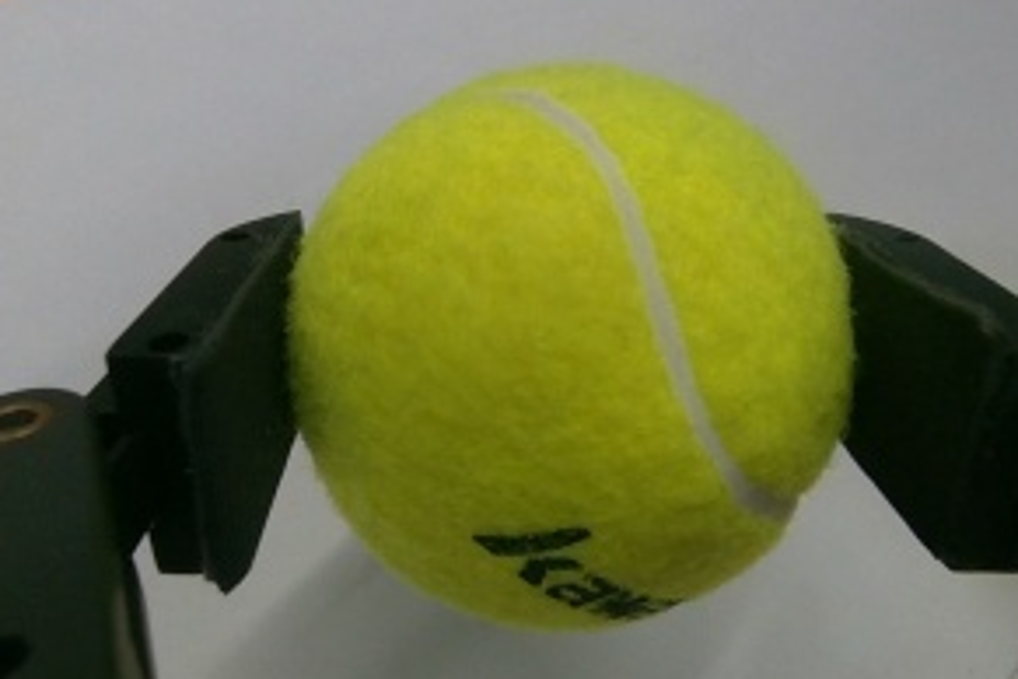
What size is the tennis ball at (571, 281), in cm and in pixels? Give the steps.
Physical size ≈ 5.4 cm
Opposite edges: (571, 64), (571, 628)
Size in pixels = 628 − 64 = 564 px
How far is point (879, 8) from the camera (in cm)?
25.9
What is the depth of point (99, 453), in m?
0.069
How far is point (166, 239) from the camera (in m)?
0.183
